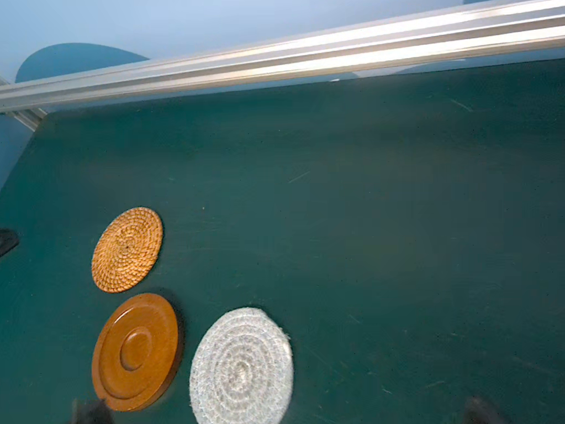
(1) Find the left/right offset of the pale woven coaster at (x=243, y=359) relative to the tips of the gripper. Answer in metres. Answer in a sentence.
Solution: The side offset from the fingertips to the pale woven coaster at (x=243, y=359) works out to 0.03m to the left.
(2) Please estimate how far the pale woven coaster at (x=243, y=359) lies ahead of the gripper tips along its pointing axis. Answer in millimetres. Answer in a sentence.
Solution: Along the gripper's pointing direction, the pale woven coaster at (x=243, y=359) lies ahead of the fingertips by 187mm.
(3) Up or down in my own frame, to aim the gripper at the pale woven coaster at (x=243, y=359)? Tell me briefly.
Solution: Move down.
